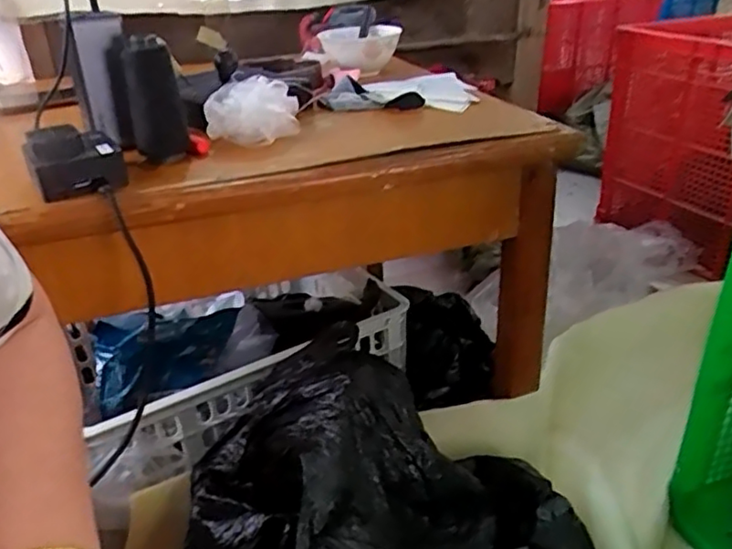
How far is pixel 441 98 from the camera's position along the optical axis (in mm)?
800

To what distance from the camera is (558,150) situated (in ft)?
2.276

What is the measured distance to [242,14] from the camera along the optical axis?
118.3 centimetres

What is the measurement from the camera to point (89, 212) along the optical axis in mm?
546

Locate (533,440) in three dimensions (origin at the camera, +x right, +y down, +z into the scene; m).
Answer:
(0.210, 0.209, 0.801)

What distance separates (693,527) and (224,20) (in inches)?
43.46

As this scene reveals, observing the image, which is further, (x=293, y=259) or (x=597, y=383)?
(x=597, y=383)

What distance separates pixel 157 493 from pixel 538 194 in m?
0.568

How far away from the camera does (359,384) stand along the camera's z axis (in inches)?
23.73

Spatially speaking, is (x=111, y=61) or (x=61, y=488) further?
(x=111, y=61)

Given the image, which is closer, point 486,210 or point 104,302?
point 104,302

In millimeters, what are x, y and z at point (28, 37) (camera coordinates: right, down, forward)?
(-537, -377, 1019)

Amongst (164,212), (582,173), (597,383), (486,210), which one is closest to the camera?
(164,212)

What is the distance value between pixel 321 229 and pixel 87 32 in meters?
0.299

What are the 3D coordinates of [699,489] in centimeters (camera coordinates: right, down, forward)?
(45.6, 29.4, 87.5)

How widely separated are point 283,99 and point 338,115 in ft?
0.378

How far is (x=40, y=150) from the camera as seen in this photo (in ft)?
1.760

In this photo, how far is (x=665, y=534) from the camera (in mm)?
902

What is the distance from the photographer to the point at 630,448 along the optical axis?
108.8 cm

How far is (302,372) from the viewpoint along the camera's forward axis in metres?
0.741

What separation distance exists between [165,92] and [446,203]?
0.961ft

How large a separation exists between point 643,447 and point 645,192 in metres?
0.840

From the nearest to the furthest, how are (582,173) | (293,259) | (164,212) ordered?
(164,212)
(293,259)
(582,173)
